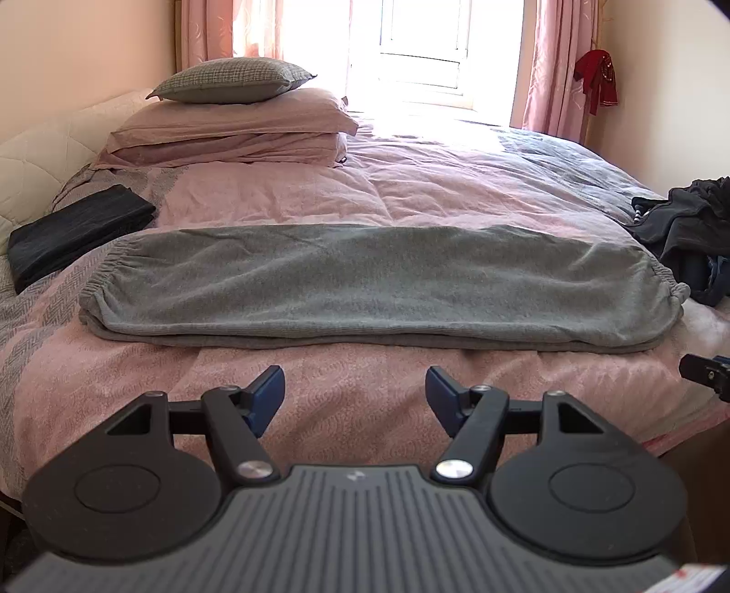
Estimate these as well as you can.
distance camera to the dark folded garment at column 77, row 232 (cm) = 49.3
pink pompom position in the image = Not in the image
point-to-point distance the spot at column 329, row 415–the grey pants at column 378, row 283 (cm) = 18.3
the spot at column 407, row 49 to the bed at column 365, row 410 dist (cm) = 298.7
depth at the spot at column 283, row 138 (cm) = 85.6
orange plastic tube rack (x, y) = Not visible
